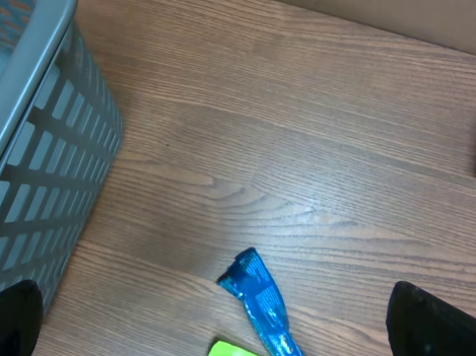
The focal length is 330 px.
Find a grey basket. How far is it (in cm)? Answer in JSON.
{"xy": [3, 123], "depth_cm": 15.0}
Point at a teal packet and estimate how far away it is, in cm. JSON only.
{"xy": [247, 280], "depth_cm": 38.0}
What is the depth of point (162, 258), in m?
0.412
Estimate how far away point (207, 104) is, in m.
0.432
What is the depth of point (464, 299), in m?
0.400
